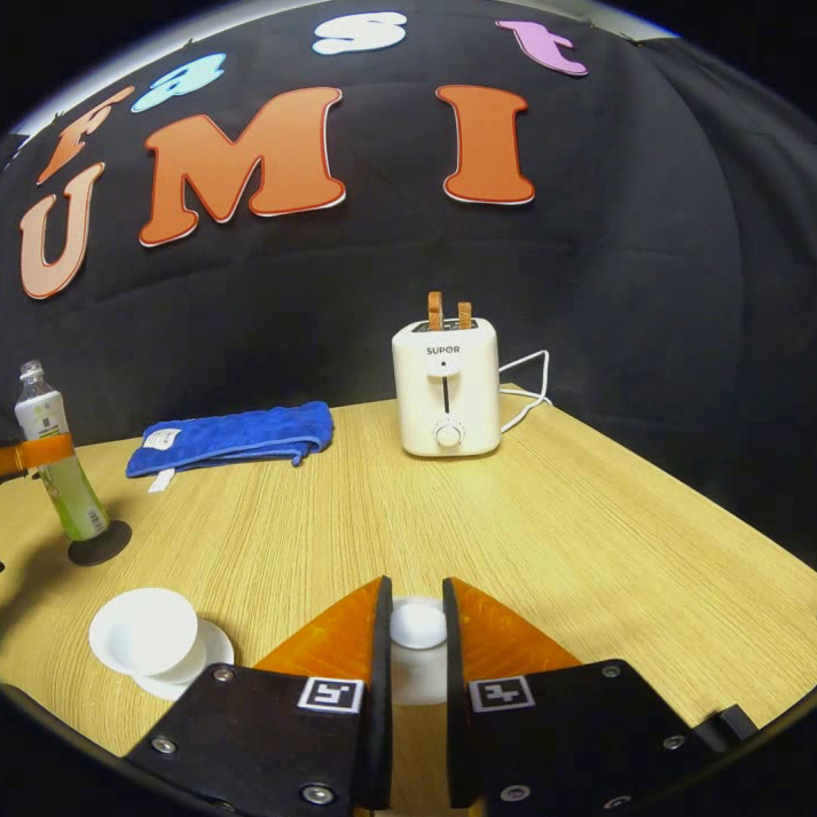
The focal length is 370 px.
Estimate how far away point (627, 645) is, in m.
0.154
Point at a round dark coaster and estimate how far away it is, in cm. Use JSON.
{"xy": [116, 534], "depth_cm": 31.9}
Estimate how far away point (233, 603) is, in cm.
23.5
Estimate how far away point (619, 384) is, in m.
0.623
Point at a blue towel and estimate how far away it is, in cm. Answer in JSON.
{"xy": [284, 431], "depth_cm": 55.2}
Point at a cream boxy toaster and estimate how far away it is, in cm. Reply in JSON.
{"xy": [447, 359], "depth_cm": 40.9}
